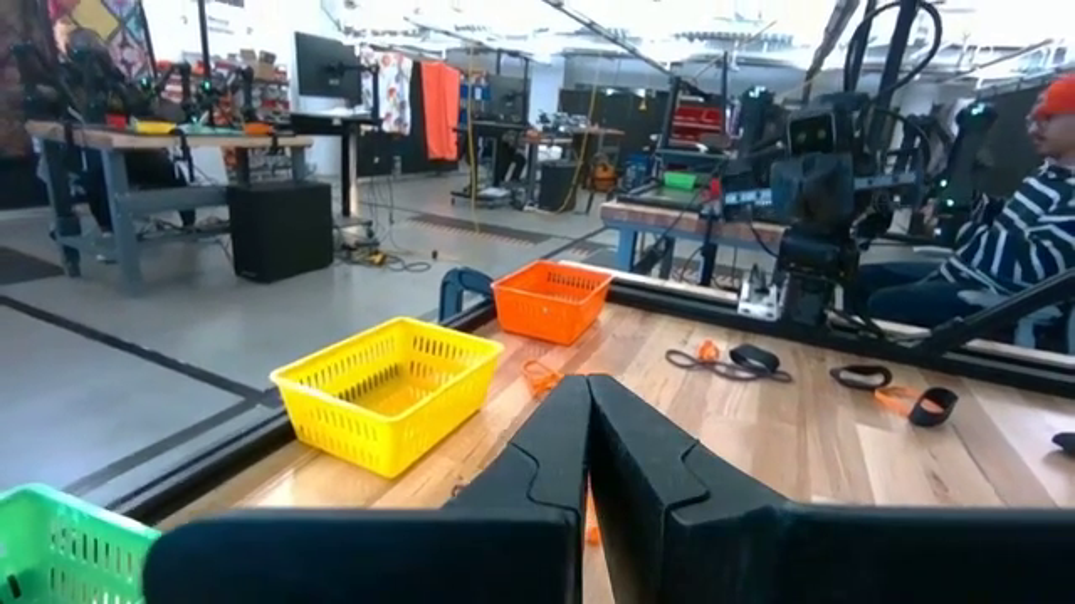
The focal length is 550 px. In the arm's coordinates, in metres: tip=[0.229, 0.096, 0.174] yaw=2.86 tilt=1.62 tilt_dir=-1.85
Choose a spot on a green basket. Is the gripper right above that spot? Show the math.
Green basket: at (73, 546)
Spot straight below the gripper: below the picture
Gap right in the picture: about -0.219 m
Gap up in the picture: about 0.104 m
Picture right, in the arm's axes = (cos(yaw), sin(yaw)) = (cos(2.86), sin(2.86)) = (-0.961, 0.278)
Picture up, in the arm's axes = (-sin(yaw), cos(yaw)) = (-0.278, -0.961)
Move = gap right * picture right + gap up * picture up = -0.219 * (-0.961, 0.278) + 0.104 * (-0.278, -0.961) = (0.182, -0.161) m
Target = tip + move = (0.229, 0.096) + (0.182, -0.161) = (0.411, -0.065) m
Distance to move = sqrt(0.182^2 + (-0.161)^2) = 0.243 m
Lined up (within 0.02 m)? 0.243 >= 0.02, so no
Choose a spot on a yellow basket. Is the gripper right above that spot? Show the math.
Yellow basket: at (387, 391)
Spot straight below the gripper: below the picture
Gap right in the picture: about -0.139 m
Gap up in the picture: about 0.339 m
Picture right, in the arm's axes = (cos(yaw), sin(yaw)) = (cos(2.86), sin(2.86)) = (-0.961, 0.278)
Picture up, in the arm's axes = (-sin(yaw), cos(yaw)) = (-0.278, -0.961)
Move = gap right * picture right + gap up * picture up = -0.139 * (-0.961, 0.278) + 0.339 * (-0.278, -0.961) = (0.039, -0.364) m
Target = tip + move = (0.229, 0.096) + (0.039, -0.364) = (0.268, -0.268) m
Distance to move = sqrt(0.039^2 + (-0.364)^2) = 0.366 m
Lined up (within 0.02 m)? 0.366 >= 0.02, so no
